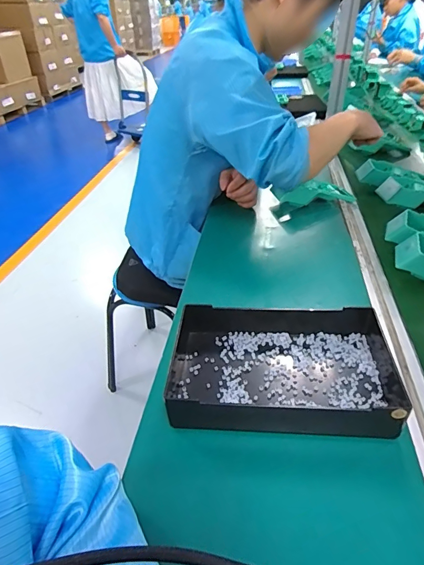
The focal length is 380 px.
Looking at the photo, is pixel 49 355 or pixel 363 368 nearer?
pixel 363 368

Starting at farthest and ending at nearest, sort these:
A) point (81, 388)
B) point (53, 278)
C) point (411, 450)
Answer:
point (53, 278) > point (81, 388) > point (411, 450)

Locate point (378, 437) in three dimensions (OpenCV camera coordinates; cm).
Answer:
(18.3, 16.9, 41.9)

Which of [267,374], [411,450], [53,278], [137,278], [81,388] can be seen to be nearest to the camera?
[411,450]

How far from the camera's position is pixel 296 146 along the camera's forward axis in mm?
669

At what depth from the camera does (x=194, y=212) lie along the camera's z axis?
904 mm

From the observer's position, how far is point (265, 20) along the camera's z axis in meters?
0.830

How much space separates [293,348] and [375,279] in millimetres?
234

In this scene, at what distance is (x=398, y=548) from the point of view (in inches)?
12.96

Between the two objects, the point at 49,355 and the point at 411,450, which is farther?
the point at 49,355

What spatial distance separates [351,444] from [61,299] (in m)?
1.674

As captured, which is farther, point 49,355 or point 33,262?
point 33,262

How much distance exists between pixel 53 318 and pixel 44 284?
0.655 feet

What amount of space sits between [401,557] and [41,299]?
1.796 m

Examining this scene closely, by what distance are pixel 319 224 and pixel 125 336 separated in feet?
3.443

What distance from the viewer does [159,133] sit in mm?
893

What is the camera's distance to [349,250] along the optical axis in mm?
728

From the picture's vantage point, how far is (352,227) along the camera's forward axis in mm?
804

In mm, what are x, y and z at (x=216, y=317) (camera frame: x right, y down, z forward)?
(6, 50, 546)

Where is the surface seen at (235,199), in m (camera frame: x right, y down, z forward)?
(0.053, -0.186, 0.855)

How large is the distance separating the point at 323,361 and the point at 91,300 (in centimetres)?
153.0

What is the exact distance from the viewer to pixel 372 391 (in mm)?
458

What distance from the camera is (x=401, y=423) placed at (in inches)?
16.65
